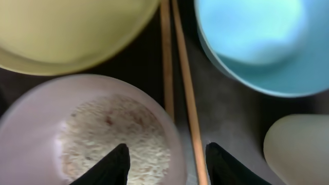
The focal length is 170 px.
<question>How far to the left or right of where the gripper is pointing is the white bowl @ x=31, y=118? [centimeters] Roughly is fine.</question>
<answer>left 10 cm</answer>
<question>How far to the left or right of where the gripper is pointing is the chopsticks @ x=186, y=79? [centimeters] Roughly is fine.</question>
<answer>right 2 cm</answer>
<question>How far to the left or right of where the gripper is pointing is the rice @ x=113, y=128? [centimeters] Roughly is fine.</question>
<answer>left 4 cm</answer>
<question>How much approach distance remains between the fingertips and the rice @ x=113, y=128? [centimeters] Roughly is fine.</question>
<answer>4 cm</answer>
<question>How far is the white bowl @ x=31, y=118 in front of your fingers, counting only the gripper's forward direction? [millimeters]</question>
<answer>32 mm</answer>
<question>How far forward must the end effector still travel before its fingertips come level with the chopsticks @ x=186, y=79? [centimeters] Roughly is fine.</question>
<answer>6 cm</answer>
